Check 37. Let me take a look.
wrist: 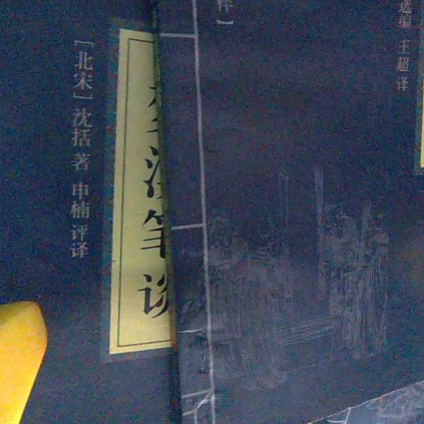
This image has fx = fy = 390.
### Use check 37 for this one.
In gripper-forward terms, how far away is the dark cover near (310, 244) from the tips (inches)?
1.2 inches

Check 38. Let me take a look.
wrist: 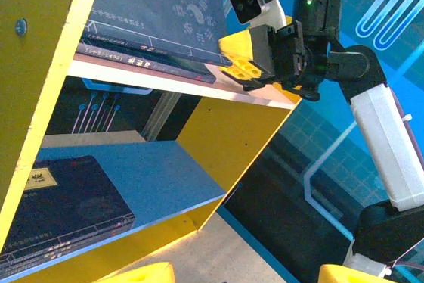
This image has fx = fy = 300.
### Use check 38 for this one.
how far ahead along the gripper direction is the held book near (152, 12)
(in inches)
8.5 inches

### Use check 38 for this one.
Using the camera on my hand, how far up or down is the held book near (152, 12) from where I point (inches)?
3.2 inches up

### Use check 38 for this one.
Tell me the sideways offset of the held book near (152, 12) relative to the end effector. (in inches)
3.2 inches left

